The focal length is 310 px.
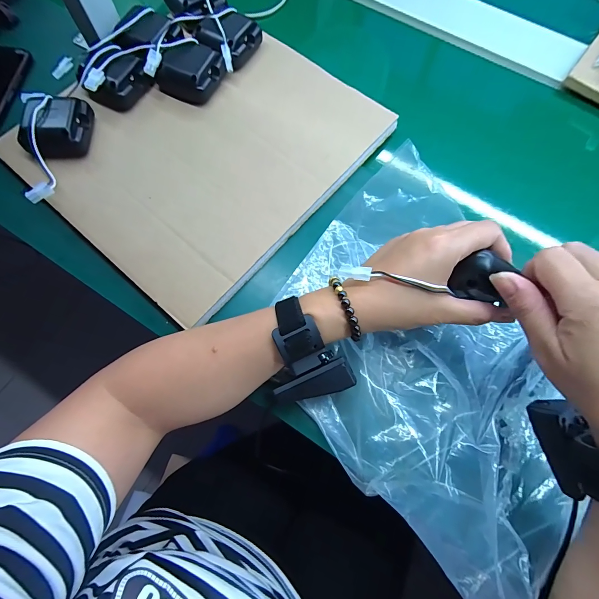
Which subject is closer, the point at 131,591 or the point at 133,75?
the point at 131,591

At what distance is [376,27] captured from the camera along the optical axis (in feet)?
2.178

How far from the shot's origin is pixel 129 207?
34.3cm

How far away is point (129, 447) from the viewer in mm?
228

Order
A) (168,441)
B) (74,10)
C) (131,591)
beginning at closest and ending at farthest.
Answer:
(131,591)
(74,10)
(168,441)

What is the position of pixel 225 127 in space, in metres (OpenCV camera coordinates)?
(-0.093, -0.209, 0.390)

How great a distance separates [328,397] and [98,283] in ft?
0.878

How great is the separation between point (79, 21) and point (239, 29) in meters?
0.190

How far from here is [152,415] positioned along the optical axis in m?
0.234

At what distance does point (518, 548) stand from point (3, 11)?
0.824 meters

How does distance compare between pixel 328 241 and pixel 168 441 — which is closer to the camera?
pixel 328 241

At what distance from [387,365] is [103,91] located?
1.458 feet

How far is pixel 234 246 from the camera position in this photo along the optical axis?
1.110 ft

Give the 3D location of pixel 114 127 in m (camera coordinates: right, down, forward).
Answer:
(-0.223, -0.205, 0.375)

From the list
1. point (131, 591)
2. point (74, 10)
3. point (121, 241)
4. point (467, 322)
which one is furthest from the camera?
point (74, 10)

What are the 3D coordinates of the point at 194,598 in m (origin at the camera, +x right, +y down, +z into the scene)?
(-0.071, 0.201, 0.192)

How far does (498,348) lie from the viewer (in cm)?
30.9

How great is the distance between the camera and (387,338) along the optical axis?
311 millimetres

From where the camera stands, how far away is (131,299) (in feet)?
1.028

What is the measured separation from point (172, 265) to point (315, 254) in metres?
0.151

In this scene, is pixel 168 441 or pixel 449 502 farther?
pixel 168 441

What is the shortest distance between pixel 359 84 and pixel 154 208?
604mm

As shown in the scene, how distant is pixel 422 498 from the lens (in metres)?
0.249
